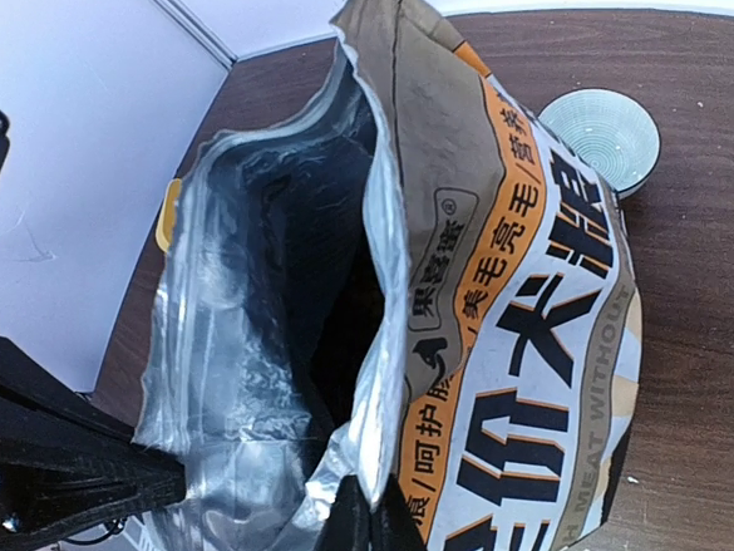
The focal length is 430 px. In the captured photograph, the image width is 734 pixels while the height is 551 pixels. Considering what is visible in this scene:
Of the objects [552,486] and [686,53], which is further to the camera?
[686,53]

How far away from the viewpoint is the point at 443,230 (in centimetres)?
11.3

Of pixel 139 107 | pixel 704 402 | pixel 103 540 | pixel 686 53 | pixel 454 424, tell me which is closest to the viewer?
pixel 454 424

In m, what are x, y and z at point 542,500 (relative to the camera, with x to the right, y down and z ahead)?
(0.062, 0.079, 0.127)

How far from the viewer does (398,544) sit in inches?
2.55

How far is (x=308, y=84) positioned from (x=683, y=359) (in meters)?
0.599

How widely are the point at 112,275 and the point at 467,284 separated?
0.723m

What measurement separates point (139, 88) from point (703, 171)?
84.3cm

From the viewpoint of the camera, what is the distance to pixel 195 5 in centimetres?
65.3

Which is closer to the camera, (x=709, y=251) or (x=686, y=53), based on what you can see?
(x=709, y=251)

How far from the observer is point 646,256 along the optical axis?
306 millimetres

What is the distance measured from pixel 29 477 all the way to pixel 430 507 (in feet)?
0.432

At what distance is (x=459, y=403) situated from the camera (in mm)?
120

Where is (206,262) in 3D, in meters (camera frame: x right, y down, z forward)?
(-0.049, -0.004, 0.124)

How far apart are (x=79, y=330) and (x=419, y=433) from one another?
720 mm

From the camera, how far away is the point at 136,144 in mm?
668

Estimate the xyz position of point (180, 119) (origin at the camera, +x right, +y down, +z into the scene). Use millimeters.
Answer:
(-364, -301, 736)

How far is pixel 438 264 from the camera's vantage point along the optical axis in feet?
0.376

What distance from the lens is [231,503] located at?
11.3cm

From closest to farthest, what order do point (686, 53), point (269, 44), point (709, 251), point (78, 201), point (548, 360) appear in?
point (548, 360), point (709, 251), point (686, 53), point (78, 201), point (269, 44)

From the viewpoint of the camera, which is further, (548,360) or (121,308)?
(121,308)

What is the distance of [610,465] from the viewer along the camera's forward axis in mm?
147

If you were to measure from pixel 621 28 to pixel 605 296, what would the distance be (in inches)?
17.08
